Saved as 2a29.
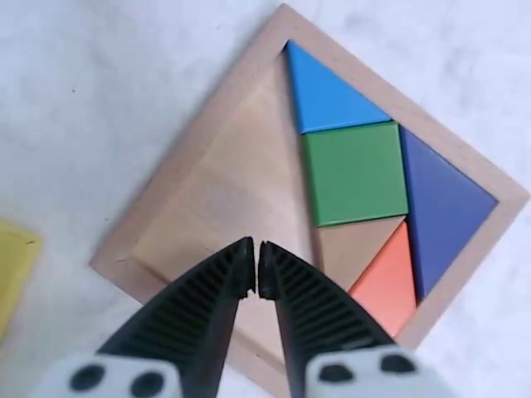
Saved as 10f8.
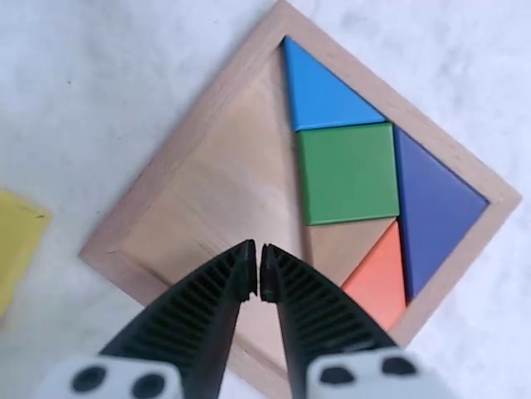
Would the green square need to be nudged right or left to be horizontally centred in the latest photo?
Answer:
Left.
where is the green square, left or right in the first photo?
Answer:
Right.
